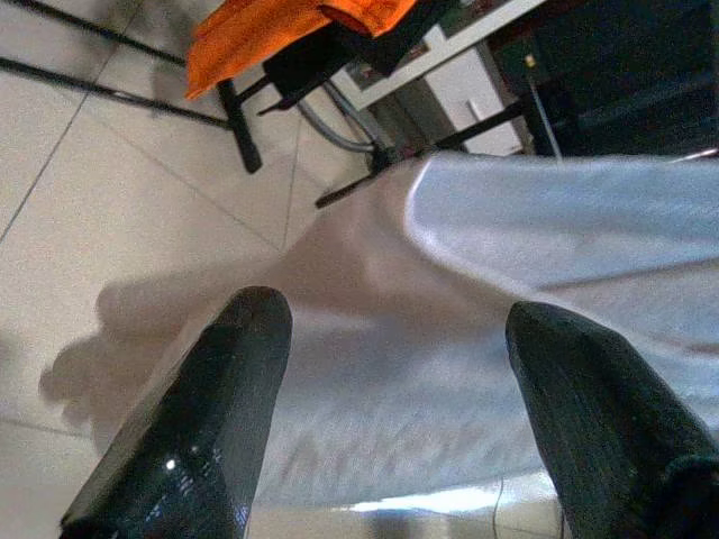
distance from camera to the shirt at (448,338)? 11.0 centimeters
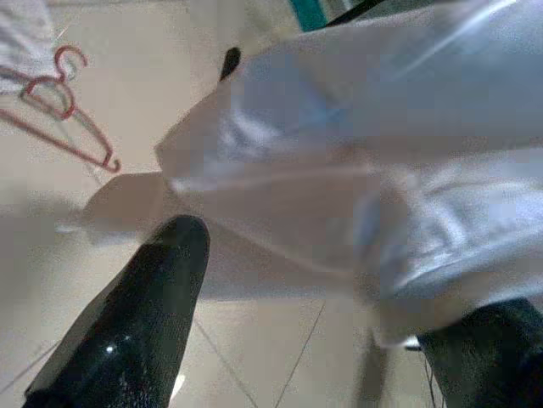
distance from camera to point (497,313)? 5.9 centimeters
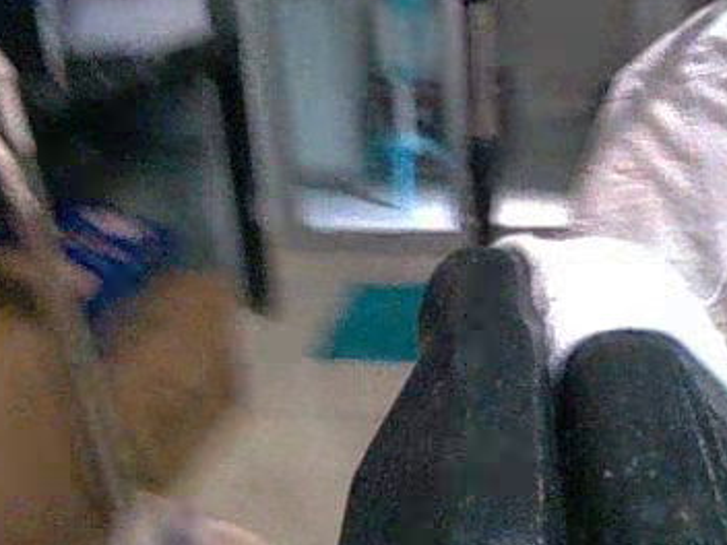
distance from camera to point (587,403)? 7.2 centimeters
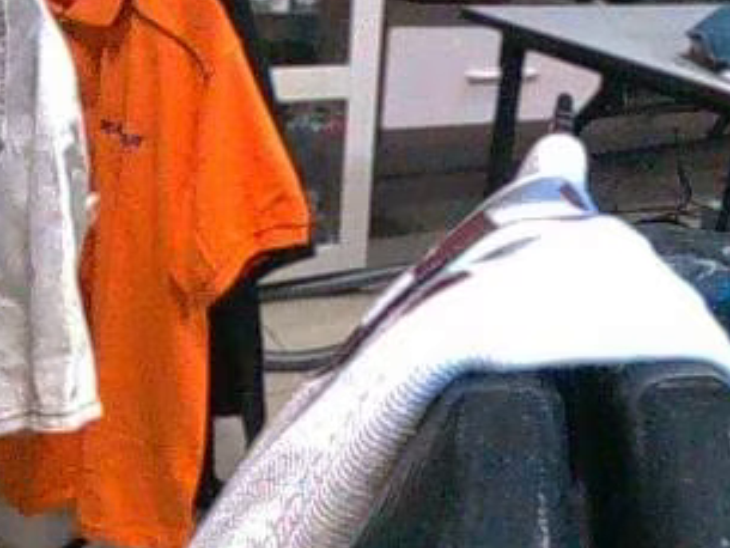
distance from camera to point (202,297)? 90.4 centimeters
